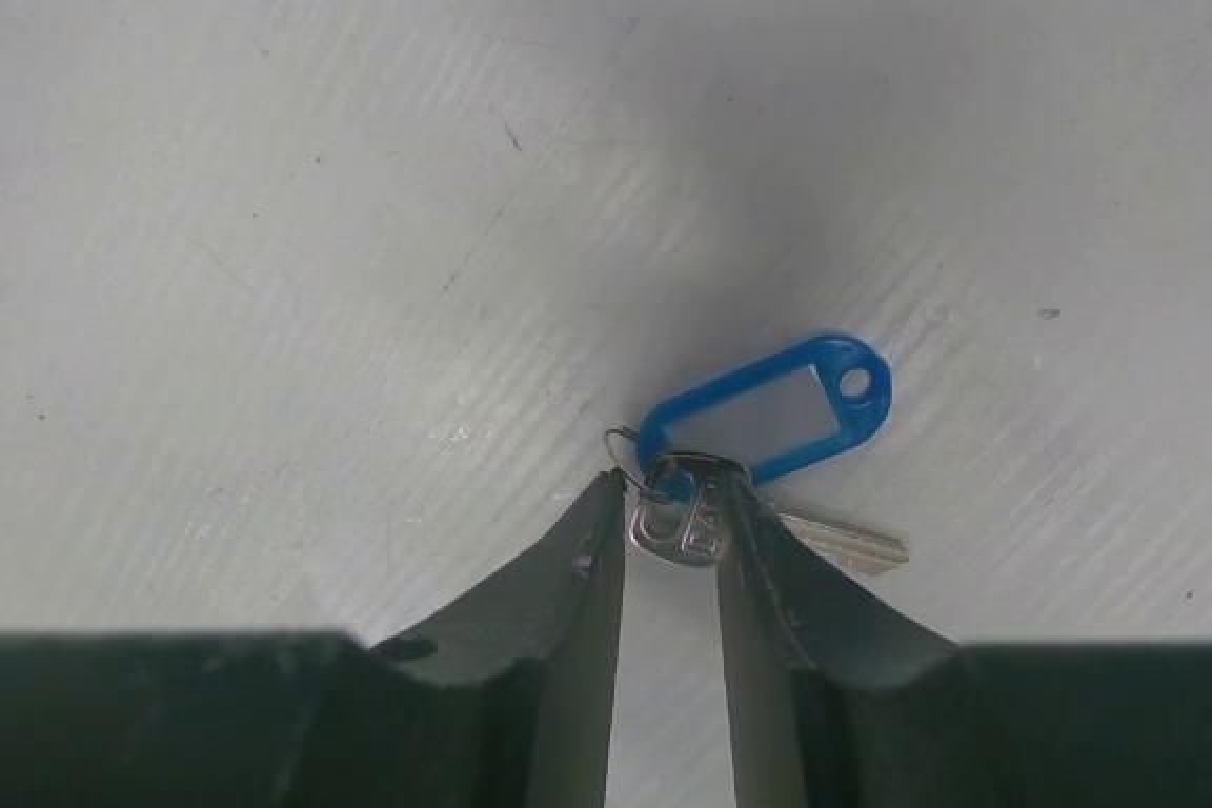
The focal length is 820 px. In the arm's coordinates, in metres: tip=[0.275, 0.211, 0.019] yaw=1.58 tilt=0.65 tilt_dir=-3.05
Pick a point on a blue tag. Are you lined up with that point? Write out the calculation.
Blue tag: at (830, 377)
Where the gripper would land if lowered straight down: (670, 486)
Error right in the image ≈ 0.029 m
Error up in the image ≈ 0.021 m
Image right, in the arm's axes = (cos(yaw), sin(yaw)) = (cos(1.58), sin(1.58)) = (-0.009, 1.000)
Image up, in the arm's axes = (-sin(yaw), cos(yaw)) = (-1.000, -0.009)
Move = error right × image right + error up × image up = 0.029 × (-0.009, 1.000) + 0.021 × (-1.000, -0.009) = (-0.021, 0.029) m
Target = tip + move = (0.275, 0.211) + (-0.021, 0.029) = (0.254, 0.240) m
Distance to move = √((-0.021)² + 0.029²) = 0.036 m
Lined up (within 0.02 m)? 0.036 ≥ 0.02, so no
